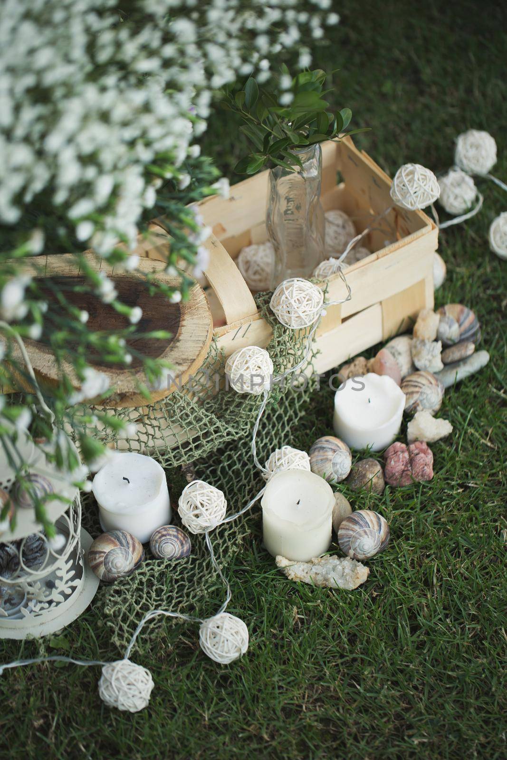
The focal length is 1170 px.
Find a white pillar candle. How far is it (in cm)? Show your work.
Pixel: (132, 496)
Edge pixels: (116, 454), (149, 539)
Apparent size = √((149 - 116)² + (539 - 454)²) = 91 px
Physical size ≈ 8.8 cm
Distance = focal length × physical size / apparent size = 1170 × 8.8 / 91 = 113.1 cm
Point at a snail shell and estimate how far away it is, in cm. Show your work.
Pixel: (115, 555)
Edge pixels: (90, 567), (140, 543)
Apparent size = √((140 - 90)² + (567 - 543)²) = 55 px
Physical size ≈ 5.2 cm
Distance = focal length × physical size / apparent size = 1170 × 5.2 / 55 = 110.6 cm
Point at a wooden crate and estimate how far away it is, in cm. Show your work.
Pixel: (368, 279)
Edge pixels: (144, 254), (432, 258)
Apparent size = √((432 - 144)² + (258 - 254)²) = 288 px
Physical size ≈ 31.2 cm
Distance = focal length × physical size / apparent size = 1170 × 31.2 / 288 = 126.8 cm
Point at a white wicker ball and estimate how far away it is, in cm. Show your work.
Pixel: (296, 303)
Edge pixels: (271, 308), (323, 298)
Apparent size = √((323 - 271)² + (308 - 298)²) = 53 px
Physical size ≈ 5.1 cm
Distance = focal length × physical size / apparent size = 1170 × 5.1 / 53 = 112.6 cm
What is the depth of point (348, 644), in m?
1.091
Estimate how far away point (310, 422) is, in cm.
125.9
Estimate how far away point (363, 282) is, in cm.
121.4
